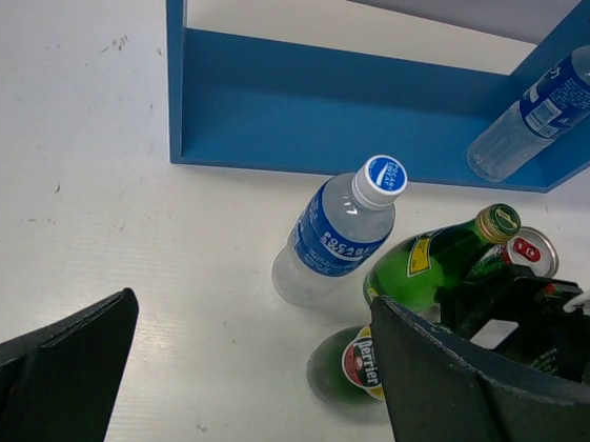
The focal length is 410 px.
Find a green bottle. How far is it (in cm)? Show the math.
Location: (425, 265)
Endpoints: (421, 234), (463, 280)
Apparent size = √((463 − 421)² + (280 − 234)²) = 62 px
Actual size ≈ 5.2 cm
Depth = focal length × actual size ÷ apparent size = 410 × 5.2 ÷ 62 = 34.4 cm
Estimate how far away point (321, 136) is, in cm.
50.9
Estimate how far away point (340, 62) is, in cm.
56.4
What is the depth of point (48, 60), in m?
0.477
